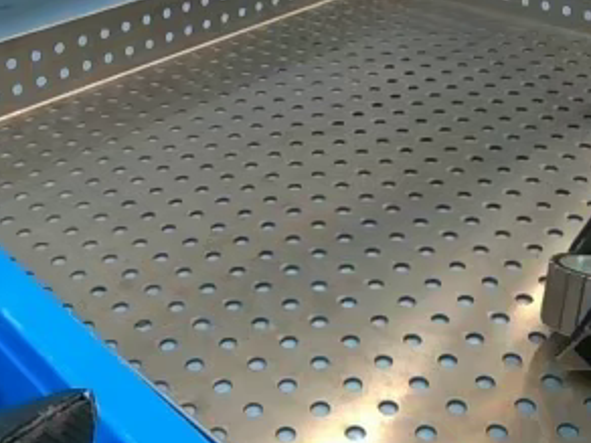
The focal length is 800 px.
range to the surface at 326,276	11.8 inches
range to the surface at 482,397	9.6 inches
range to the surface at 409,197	13.6 inches
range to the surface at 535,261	12.0 inches
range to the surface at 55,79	17.6 inches
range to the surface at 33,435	3.3 inches
